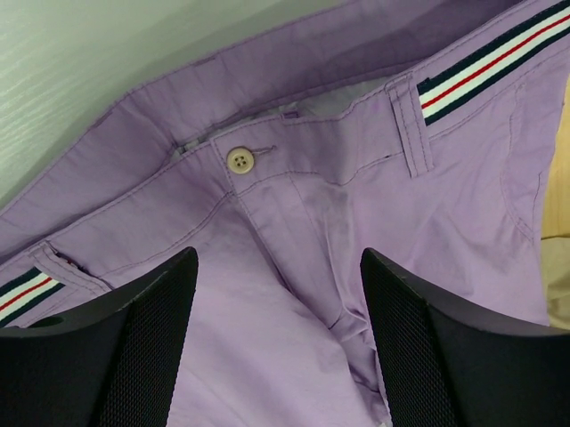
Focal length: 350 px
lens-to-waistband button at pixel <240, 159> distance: 7.7 in
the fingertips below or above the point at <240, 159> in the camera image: Below
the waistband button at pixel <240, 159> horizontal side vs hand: Left
